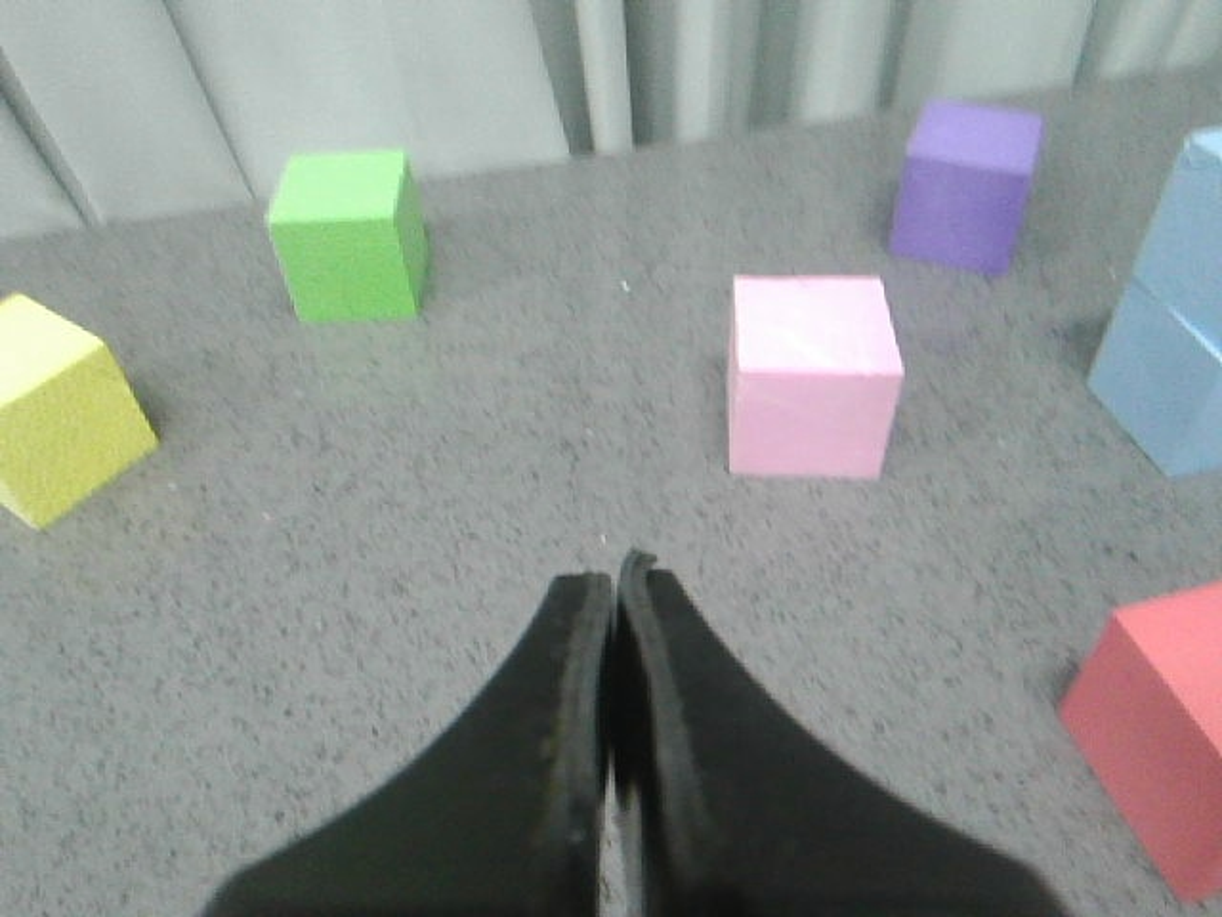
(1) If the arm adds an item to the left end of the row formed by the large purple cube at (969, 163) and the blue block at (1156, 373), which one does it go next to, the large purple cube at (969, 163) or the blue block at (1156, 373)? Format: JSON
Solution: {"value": "the large purple cube"}
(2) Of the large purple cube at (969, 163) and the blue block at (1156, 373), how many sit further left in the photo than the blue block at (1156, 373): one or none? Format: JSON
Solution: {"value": "one"}
